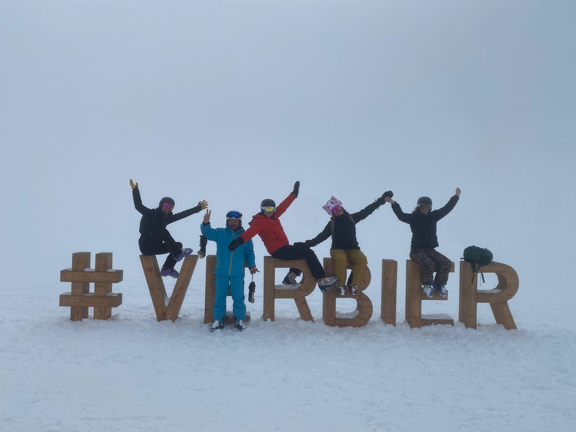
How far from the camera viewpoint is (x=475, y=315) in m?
6.05

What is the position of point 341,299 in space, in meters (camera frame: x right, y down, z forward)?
(1.19, 1.86, 9.21)

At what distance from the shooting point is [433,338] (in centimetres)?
558

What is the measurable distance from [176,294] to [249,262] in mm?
1181

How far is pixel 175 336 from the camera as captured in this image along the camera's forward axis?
5.56 meters

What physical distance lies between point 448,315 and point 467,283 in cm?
64

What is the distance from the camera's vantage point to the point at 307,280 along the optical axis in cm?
610

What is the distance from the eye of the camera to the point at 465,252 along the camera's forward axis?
6.18 metres

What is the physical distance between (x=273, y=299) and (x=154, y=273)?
5.99 ft

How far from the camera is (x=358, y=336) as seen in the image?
224 inches

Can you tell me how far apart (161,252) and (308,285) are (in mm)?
2307

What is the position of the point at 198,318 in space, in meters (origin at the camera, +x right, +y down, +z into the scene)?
(-1.38, 1.58, 6.36)

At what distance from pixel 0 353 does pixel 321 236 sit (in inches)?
173

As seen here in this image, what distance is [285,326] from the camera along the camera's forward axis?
5.92 m

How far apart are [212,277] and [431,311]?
4.25 metres

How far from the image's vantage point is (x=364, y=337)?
5641 millimetres

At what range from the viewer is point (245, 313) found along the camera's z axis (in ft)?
19.5

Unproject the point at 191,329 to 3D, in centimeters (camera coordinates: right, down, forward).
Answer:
(-136, 160, 584)
